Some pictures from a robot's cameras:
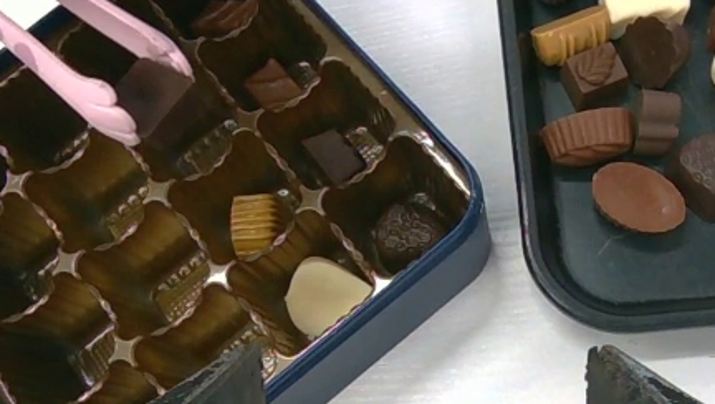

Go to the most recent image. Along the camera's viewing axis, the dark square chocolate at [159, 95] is 26 cm out.
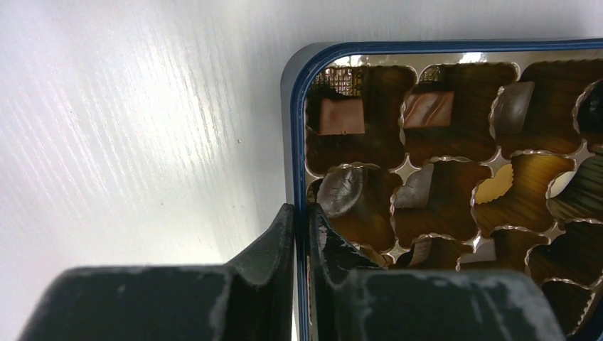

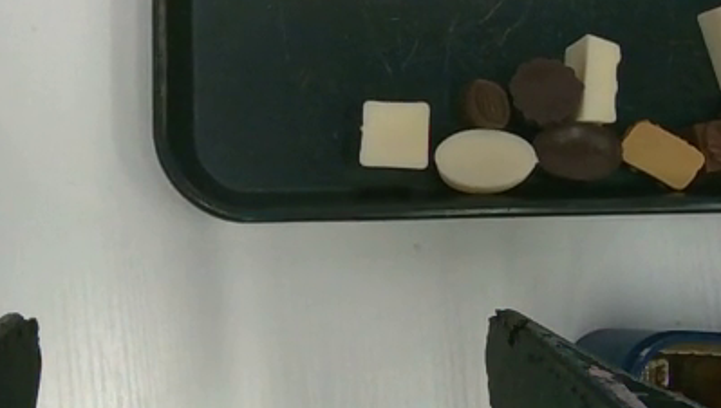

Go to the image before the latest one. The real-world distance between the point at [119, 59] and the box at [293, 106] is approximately 10 cm.
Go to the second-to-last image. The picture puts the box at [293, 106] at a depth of 10 cm.
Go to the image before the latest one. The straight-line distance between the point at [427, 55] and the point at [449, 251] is 11 cm.
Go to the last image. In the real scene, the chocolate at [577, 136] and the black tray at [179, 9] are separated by 17 cm, point to point.
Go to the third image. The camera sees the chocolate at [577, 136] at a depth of 33 cm.
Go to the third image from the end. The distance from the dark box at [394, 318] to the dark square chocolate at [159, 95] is 11 cm.
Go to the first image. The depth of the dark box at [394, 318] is 26 cm.
